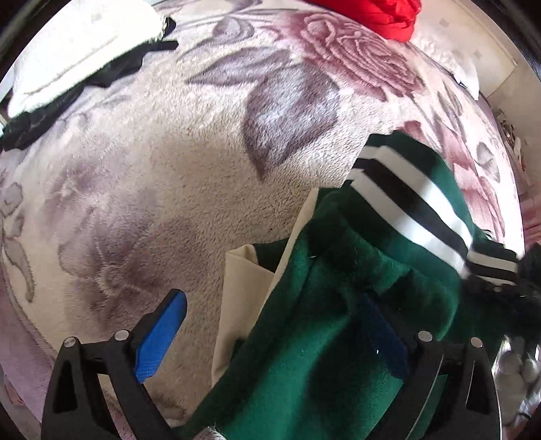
Q1. Distance between the floral fleece blanket at pixel column 147, row 166 and the surface at column 161, row 111 please
A1. 0.083 m.

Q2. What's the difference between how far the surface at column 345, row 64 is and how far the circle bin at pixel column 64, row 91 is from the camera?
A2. Not in frame.

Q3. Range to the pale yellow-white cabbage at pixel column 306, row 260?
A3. Pale yellow-white cabbage not found.

